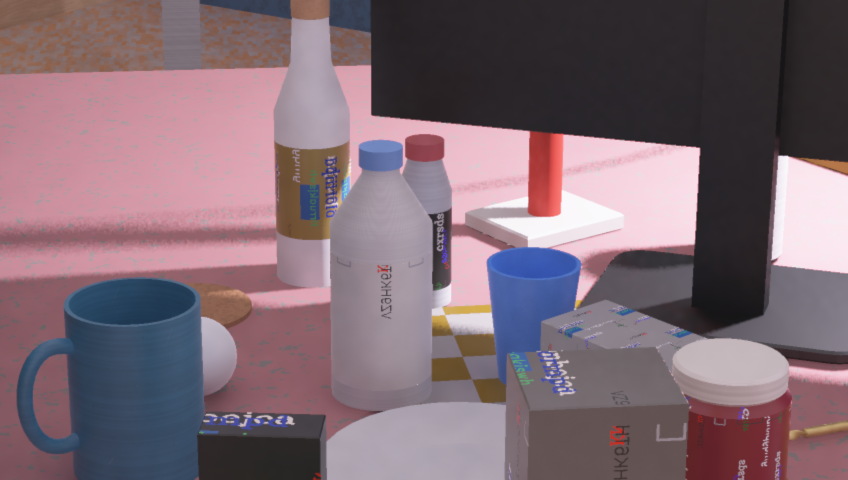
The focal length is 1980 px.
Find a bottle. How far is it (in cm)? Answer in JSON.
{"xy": [309, 150], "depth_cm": 154.0}
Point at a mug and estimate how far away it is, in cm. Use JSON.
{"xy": [126, 381], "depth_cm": 121.1}
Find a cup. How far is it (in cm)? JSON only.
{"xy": [528, 296], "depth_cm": 135.4}
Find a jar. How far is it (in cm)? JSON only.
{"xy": [735, 409], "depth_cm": 104.8}
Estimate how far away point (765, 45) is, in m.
1.43
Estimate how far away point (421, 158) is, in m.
1.50
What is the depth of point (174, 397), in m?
1.23
